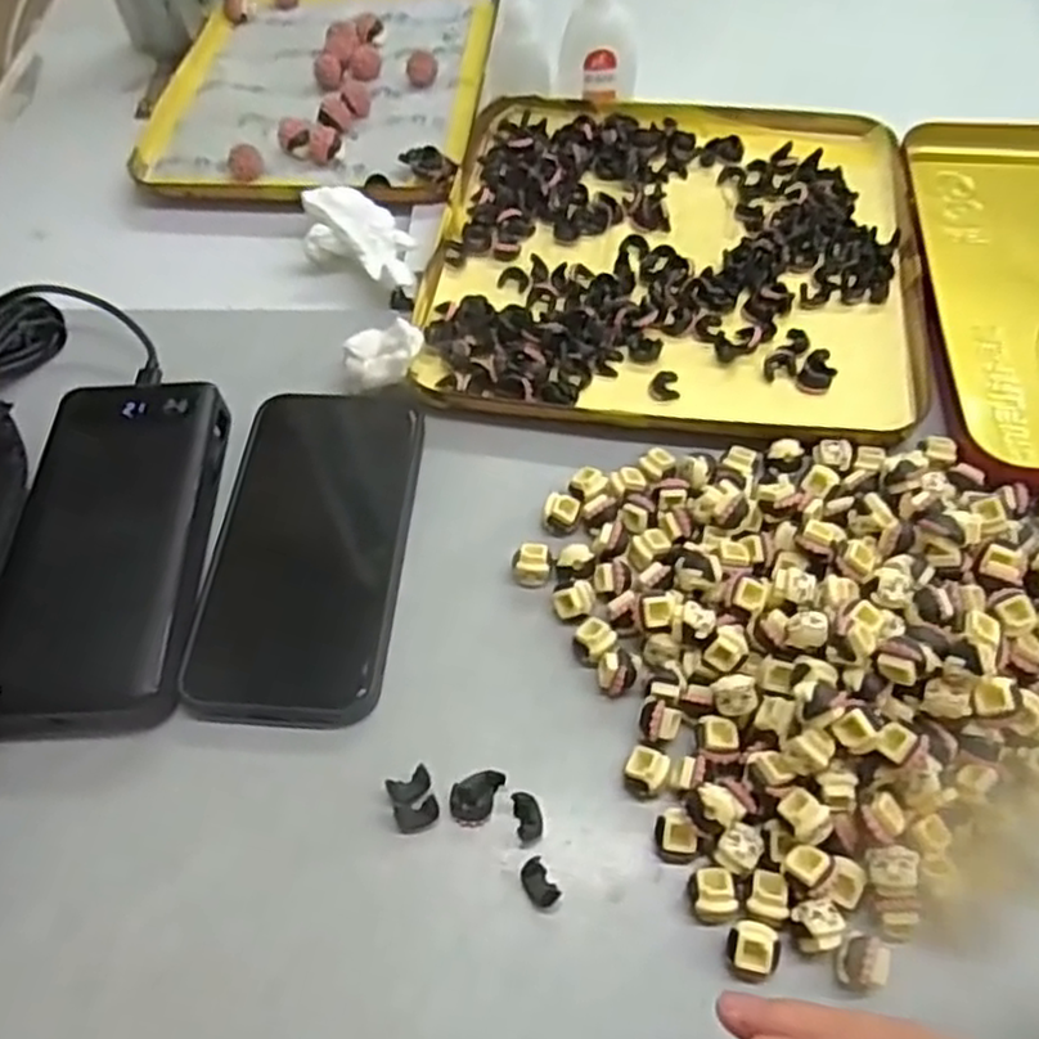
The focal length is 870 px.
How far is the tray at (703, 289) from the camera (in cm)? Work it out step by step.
Opposite edges: (424, 269), (924, 298)
Actual size ~ 26.4 cm
Apparent size = sqrt((924 - 424)**2 + (298 - 269)**2) = 501 px
Distance = focal length * actual size / apparent size = 870 * 26.4 / 501 = 45.8 cm
